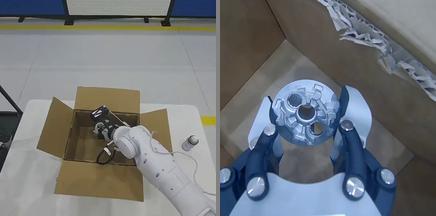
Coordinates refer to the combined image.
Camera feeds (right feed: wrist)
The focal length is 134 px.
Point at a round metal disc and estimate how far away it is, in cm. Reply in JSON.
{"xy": [306, 121], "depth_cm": 10.2}
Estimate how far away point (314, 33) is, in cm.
12.8
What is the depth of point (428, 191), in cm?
14.4
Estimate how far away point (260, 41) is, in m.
0.19
